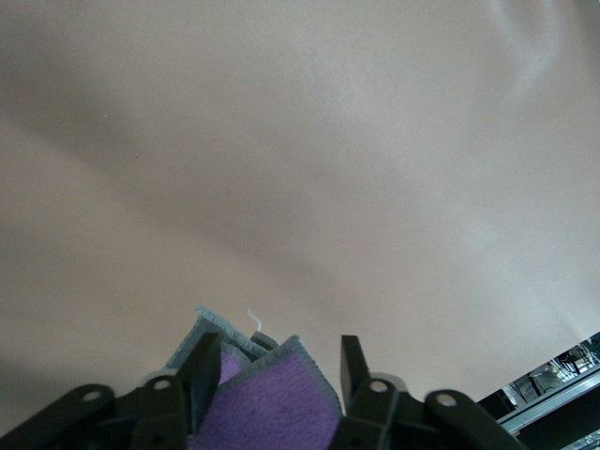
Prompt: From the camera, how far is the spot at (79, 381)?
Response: 61 centimetres

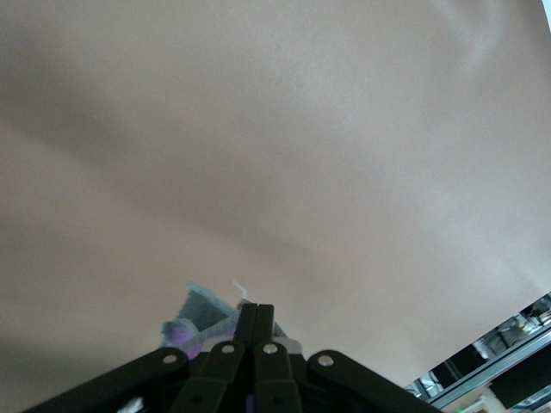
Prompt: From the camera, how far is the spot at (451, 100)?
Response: 52 centimetres

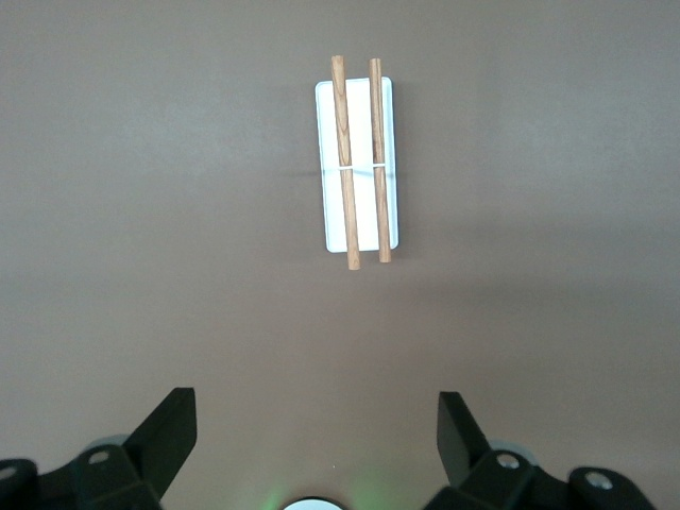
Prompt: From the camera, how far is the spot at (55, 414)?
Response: 69 centimetres

